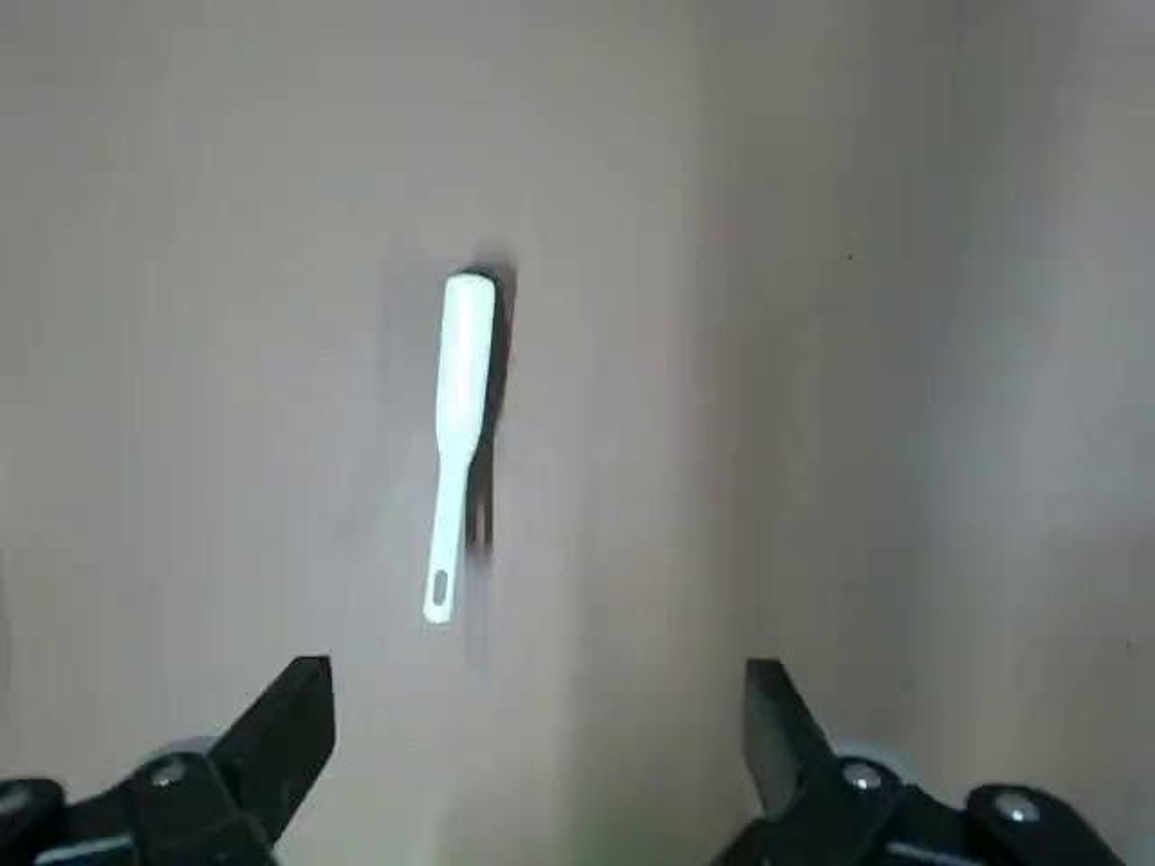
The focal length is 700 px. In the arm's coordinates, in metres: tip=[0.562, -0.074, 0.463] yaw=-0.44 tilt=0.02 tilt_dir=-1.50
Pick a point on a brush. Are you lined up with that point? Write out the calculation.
Brush: at (462, 414)
Spot straight below the gripper: (575, 426)
Offset right in the picture ≈ -0.091 m
Offset up in the picture ≈ 0.016 m
Picture right, in the arm's axes = (cos(yaw), sin(yaw)) = (cos(-0.44), sin(-0.44)) = (0.905, -0.426)
Picture up, in the arm's axes = (-sin(yaw), cos(yaw)) = (0.426, 0.905)
Move = offset right * picture right + offset up * picture up = -0.091 * (0.905, -0.426) + 0.016 * (0.426, 0.905) = (-0.076, 0.053) m
New position = tip + move = (0.562, -0.074) + (-0.076, 0.053) = (0.486, -0.021) m
Distance to move = sqrt((-0.076)^2 + 0.053^2) = 0.093 m
Lined up (within 0.02 m)? 0.093 >= 0.02, so no
